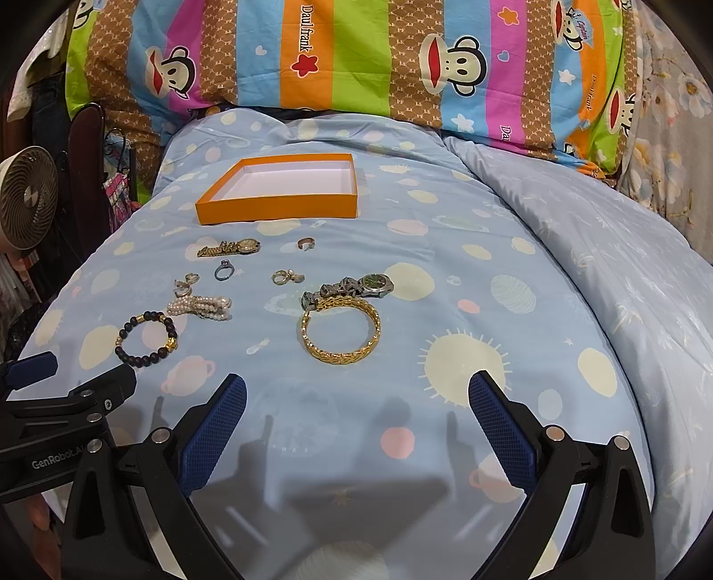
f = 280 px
- Please tell me the depth of the spot at pixel (370, 163) as seen from the camera. Give it in inches.
- 19.8 inches.
- Calculate the distance from the spot at pixel (325, 143) to the spot at pixel (211, 265). Give it in inches.
- 17.0 inches.
- Which is nearest the camera out of the spot at pixel (346, 343) and the spot at pixel (325, 143)?
- The spot at pixel (346, 343).
- Which has more distance from the camera: the spot at pixel (211, 265) or the spot at pixel (348, 325)?
- The spot at pixel (211, 265).
- The spot at pixel (464, 329) — depth in inches?
- 7.9 inches.
- Find the depth of the spot at pixel (288, 336). Give it in inches.
- 7.5 inches.
